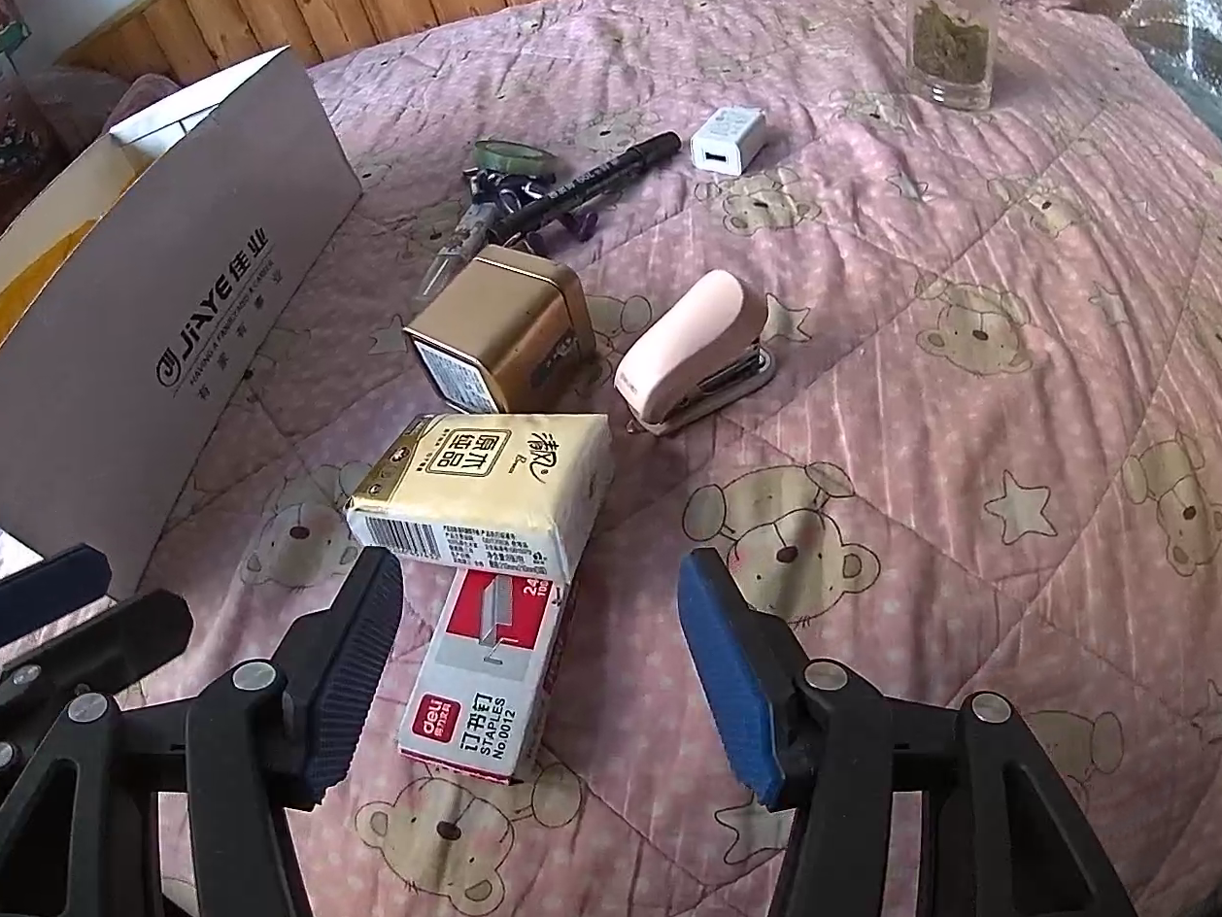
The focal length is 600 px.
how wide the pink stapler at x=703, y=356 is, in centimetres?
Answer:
6.0 cm
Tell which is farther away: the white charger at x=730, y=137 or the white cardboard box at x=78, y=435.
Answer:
the white charger
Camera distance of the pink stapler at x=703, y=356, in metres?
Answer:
0.191 m
